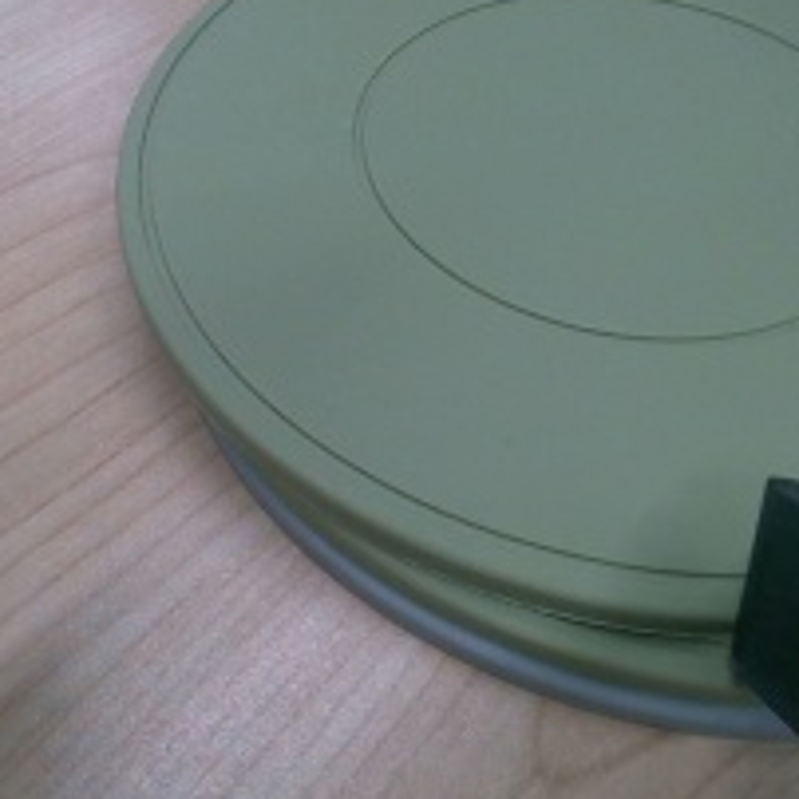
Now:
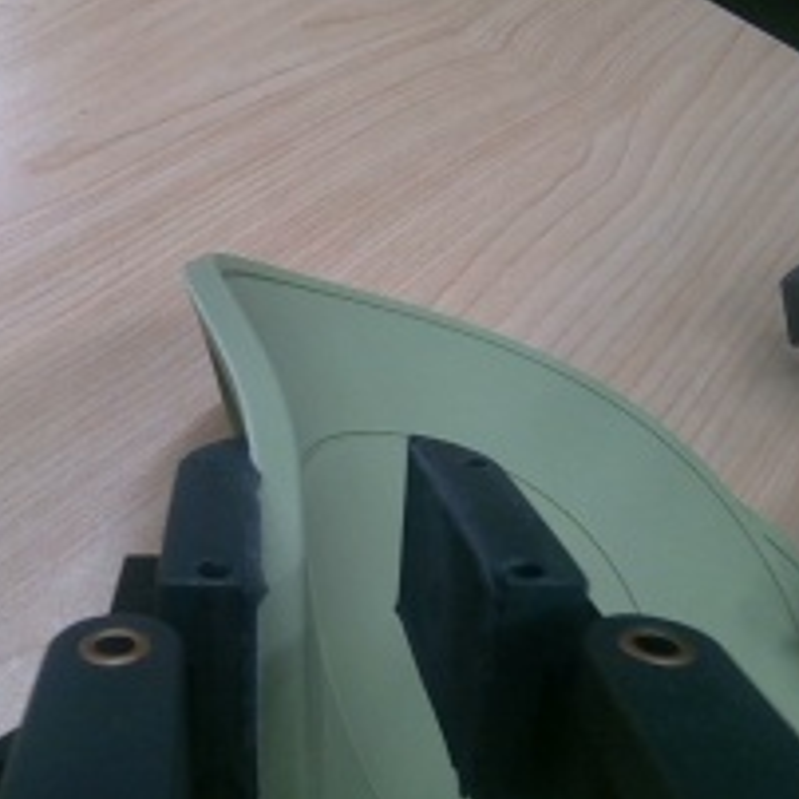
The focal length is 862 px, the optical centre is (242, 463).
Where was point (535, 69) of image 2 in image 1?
out of view
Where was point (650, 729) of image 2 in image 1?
on the gripper
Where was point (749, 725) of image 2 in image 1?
on the gripper
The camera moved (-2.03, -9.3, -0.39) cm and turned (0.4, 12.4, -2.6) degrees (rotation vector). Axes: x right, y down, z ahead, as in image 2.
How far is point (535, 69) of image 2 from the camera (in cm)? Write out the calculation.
Same point in image 1: out of view, so can't triangulate
Depth by eye ≈ 28.9 cm
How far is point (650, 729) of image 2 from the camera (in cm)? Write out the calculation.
Same point in image 1: it moves with the camera, so can't triangulate
Depth by eye ≈ 6.0 cm
